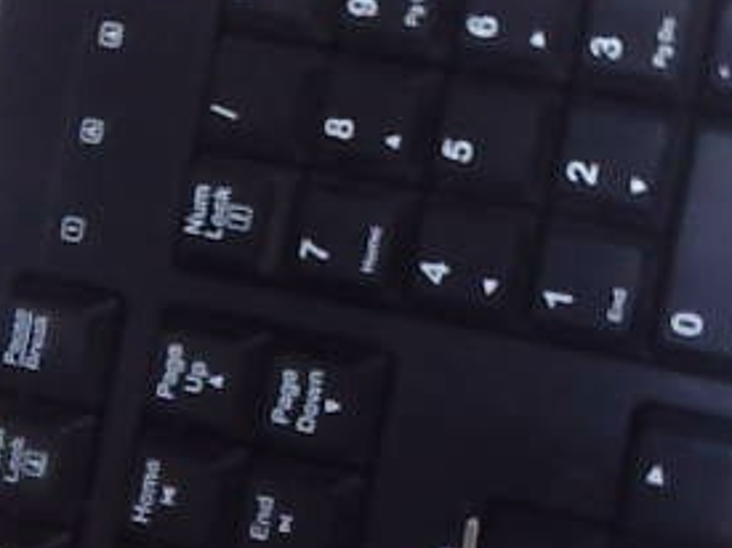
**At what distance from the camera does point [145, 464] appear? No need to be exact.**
19cm

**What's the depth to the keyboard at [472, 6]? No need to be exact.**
18cm

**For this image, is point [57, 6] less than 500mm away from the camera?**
Yes

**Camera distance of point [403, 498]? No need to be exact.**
18cm

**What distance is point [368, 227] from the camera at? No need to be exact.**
18cm

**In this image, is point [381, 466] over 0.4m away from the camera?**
No

